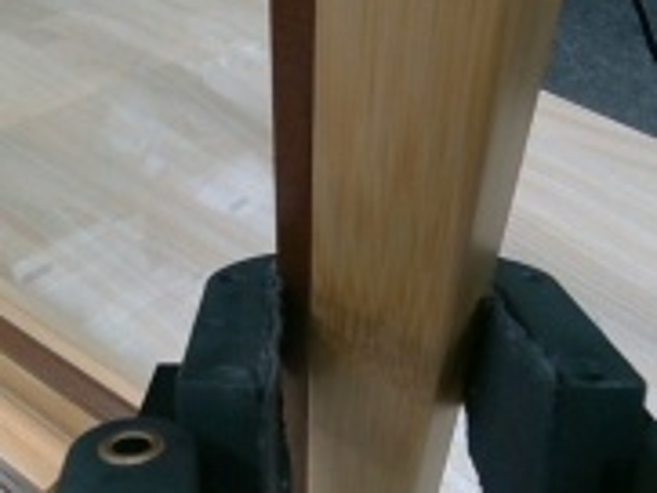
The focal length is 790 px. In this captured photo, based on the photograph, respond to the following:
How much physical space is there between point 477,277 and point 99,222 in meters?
0.261

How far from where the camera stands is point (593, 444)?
74 millimetres

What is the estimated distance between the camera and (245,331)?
7.9 centimetres

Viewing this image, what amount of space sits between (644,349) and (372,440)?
0.201 metres

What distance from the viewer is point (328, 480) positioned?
0.116m

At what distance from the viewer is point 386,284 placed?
0.276 feet

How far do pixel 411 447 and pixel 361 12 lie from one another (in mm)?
53

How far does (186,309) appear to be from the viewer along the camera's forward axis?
0.292 meters

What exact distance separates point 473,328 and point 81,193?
0.891 ft

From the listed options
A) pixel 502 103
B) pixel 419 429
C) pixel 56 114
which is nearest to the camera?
pixel 502 103

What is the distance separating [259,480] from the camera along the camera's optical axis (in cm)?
7.3

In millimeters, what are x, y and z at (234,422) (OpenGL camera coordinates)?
(-9, -16, -71)

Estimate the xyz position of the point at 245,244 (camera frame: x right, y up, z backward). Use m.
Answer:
(-0.033, 0.001, -0.310)

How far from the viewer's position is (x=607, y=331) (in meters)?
0.276

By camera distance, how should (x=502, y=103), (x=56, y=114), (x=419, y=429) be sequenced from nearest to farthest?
(x=502, y=103), (x=419, y=429), (x=56, y=114)

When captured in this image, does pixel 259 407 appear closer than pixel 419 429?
Yes

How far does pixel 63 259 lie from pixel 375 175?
0.851ft

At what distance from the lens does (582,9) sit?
55.87 inches

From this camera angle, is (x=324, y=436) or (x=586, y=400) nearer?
(x=586, y=400)

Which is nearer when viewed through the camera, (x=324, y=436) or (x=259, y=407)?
(x=259, y=407)

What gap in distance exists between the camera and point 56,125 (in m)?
0.360

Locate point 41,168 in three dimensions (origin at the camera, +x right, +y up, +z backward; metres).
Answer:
(-0.126, 0.034, -0.343)

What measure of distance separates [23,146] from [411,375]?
12.10 inches
